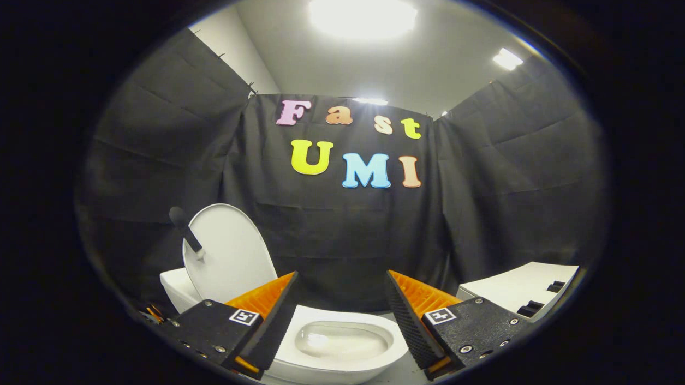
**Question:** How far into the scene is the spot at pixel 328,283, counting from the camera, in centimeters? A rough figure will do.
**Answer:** 103 centimeters.

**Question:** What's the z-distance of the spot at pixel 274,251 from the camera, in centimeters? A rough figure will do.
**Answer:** 104 centimeters.

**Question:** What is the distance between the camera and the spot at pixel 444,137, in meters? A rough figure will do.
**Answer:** 1.36 meters.

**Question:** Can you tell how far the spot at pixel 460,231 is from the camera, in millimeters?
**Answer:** 959 millimeters.

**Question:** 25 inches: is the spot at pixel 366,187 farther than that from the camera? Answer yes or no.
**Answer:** Yes.

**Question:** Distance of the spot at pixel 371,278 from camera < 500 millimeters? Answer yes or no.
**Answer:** No.

